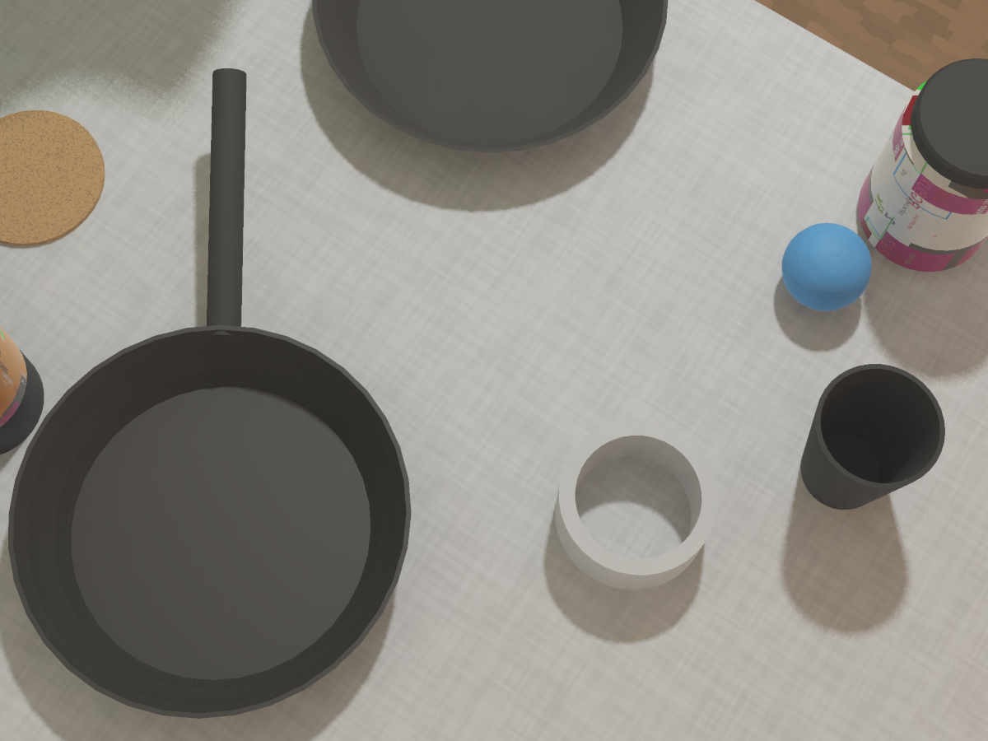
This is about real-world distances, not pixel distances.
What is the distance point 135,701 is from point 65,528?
12.8 cm

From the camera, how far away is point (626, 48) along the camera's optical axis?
1.058m

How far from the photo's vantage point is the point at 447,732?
0.920 m

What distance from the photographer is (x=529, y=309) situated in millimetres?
1008

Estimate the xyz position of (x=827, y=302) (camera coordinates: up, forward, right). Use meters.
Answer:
(0.043, 0.973, 0.212)

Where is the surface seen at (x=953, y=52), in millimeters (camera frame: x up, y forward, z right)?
(442, 2129, 638)

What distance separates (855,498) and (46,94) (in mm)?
603

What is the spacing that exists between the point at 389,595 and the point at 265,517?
10.6cm

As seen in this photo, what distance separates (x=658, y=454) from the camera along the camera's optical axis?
0.959 meters

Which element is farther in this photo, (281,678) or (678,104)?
(678,104)

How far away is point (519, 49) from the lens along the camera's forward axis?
106.5cm

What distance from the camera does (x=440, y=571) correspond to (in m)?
0.951

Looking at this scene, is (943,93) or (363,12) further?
(363,12)

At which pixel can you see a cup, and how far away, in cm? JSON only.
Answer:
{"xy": [871, 436], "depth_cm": 96.6}

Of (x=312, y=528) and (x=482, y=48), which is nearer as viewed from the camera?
(x=312, y=528)

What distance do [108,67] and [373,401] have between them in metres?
0.324

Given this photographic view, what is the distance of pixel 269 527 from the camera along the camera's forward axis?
955 millimetres

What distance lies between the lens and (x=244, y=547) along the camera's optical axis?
95.1 cm
